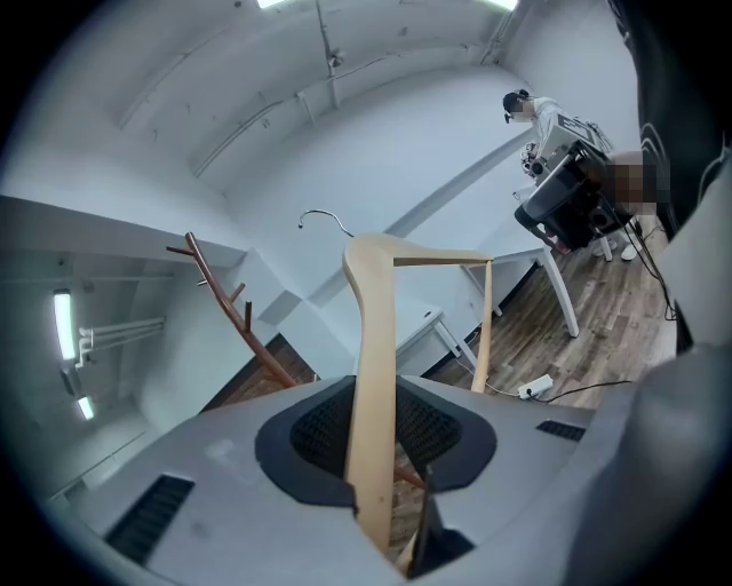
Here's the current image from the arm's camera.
[request] Please report the distance between the lens and the point at <329, 152>.
[reply] 4.8 ft
[request] Tell me if the point at <456, 227> is nearer to the camera than 6.6 ft.
[reply] Yes
[request] Calculate the distance from the point at <329, 152> to the point at <319, 278>.
[reply] 4.3 ft
